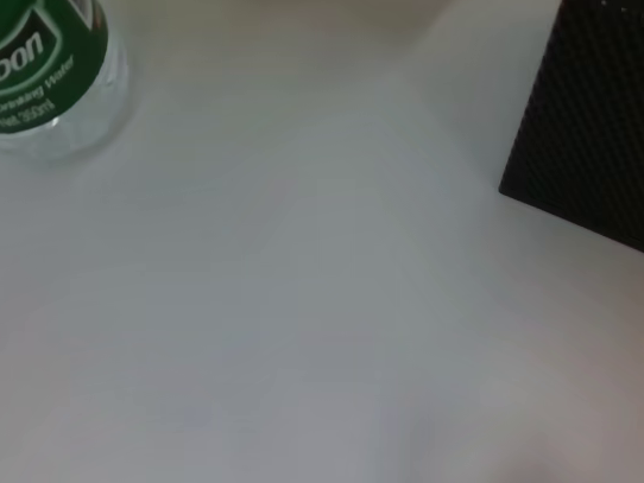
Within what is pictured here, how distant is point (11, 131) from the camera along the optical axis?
0.688ft

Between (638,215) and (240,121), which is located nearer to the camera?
(638,215)

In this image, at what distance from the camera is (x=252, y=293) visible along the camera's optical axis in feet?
0.722

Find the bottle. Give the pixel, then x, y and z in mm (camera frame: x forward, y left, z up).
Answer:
(14, 58), at (184, 79, 47)

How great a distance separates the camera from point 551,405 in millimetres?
203

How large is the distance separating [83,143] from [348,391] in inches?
4.52

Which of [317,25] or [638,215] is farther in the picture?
[317,25]

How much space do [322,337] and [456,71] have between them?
0.096 m

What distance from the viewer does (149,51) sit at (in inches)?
9.77

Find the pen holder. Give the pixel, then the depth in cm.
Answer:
(613,129), 16.3 cm

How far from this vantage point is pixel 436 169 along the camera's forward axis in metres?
0.226

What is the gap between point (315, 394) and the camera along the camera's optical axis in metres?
0.210

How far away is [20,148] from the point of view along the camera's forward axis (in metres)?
0.223

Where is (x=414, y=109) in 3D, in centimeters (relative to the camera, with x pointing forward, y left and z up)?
(23.2, -3.0, 4.2)

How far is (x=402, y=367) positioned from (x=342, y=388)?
0.060ft

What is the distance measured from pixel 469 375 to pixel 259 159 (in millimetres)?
94

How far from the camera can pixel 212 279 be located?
223mm

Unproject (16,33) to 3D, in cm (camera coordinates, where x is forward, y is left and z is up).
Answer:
(17.9, 7.6, 5.2)
